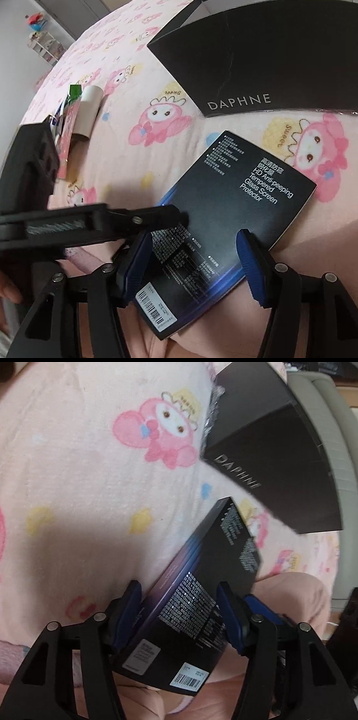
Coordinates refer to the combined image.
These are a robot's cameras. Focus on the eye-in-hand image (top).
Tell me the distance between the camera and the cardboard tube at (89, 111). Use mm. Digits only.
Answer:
267
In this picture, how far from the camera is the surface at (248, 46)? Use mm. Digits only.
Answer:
107
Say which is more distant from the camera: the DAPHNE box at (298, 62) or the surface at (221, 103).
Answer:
surface at (221, 103)
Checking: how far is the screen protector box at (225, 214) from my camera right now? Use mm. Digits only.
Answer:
128
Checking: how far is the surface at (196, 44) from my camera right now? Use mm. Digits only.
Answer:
121
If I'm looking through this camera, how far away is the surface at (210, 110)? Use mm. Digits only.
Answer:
198
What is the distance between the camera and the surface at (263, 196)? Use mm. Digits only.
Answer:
120
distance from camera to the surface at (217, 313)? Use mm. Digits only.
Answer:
124
